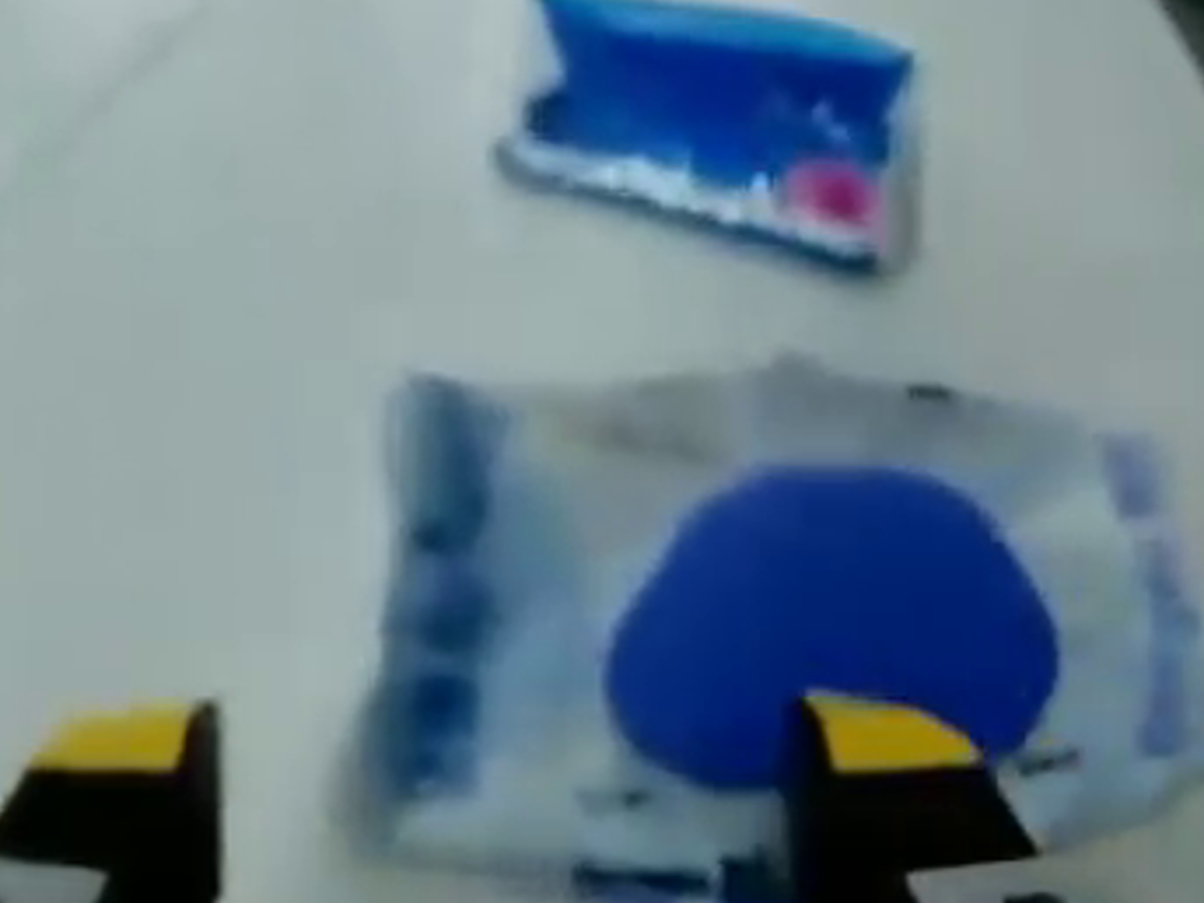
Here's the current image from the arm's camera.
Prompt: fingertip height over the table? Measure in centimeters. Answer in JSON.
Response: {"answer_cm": 3.3}

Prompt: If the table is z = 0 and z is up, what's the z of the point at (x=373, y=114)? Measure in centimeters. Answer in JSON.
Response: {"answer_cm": 0.0}

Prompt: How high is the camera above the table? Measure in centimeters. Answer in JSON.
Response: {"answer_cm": 16.5}

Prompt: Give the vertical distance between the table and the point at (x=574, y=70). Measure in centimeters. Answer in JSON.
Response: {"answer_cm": 2.0}

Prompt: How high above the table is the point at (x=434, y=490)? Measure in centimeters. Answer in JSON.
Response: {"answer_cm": 2.1}

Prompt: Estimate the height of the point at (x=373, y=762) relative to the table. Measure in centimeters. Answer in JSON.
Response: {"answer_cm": 1.6}

